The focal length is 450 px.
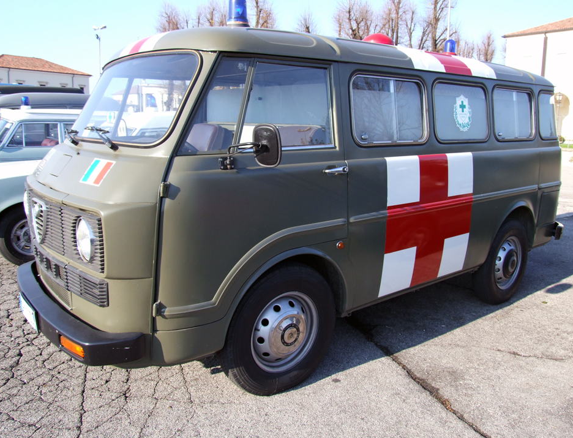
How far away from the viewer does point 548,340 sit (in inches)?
160

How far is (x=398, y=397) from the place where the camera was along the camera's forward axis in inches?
124

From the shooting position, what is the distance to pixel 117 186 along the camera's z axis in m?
2.47

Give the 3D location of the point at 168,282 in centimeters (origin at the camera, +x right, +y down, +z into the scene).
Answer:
(-65, 35, 250)

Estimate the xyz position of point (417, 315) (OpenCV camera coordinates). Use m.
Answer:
(1.30, 0.95, 4.51)

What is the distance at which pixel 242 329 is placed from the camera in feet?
9.28

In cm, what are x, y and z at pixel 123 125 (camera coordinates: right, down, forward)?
(-106, -61, 295)

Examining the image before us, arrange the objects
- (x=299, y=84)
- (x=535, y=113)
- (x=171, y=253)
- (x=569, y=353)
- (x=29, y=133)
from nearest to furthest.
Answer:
(x=171, y=253), (x=299, y=84), (x=569, y=353), (x=535, y=113), (x=29, y=133)

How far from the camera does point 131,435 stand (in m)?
2.70

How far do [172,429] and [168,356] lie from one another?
511 millimetres

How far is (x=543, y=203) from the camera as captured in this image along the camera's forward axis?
5.20m

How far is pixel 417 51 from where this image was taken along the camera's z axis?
157 inches

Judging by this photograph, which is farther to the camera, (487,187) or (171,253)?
(487,187)

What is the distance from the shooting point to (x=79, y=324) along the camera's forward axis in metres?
2.67

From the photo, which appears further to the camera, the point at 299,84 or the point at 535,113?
the point at 535,113

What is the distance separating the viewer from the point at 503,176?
4533 mm

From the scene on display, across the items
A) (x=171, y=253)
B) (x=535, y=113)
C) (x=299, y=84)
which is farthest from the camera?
(x=535, y=113)

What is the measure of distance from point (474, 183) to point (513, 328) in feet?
4.64

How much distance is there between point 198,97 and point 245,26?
0.96m

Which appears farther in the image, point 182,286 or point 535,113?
point 535,113

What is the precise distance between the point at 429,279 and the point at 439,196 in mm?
734

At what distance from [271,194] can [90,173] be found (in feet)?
3.56

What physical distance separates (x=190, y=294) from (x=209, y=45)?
1468 mm
